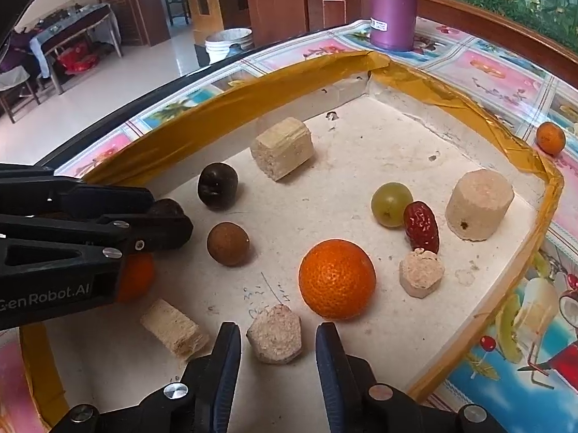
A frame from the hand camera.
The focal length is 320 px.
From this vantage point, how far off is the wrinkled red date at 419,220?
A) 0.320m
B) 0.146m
B
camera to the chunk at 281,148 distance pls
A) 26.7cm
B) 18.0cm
B
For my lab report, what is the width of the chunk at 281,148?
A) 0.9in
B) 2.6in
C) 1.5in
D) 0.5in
C
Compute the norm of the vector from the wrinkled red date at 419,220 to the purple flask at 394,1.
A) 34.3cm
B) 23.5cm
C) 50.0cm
A
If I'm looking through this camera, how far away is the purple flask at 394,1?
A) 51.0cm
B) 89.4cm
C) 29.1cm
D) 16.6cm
C
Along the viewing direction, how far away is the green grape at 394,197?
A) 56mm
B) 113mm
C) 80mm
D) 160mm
D
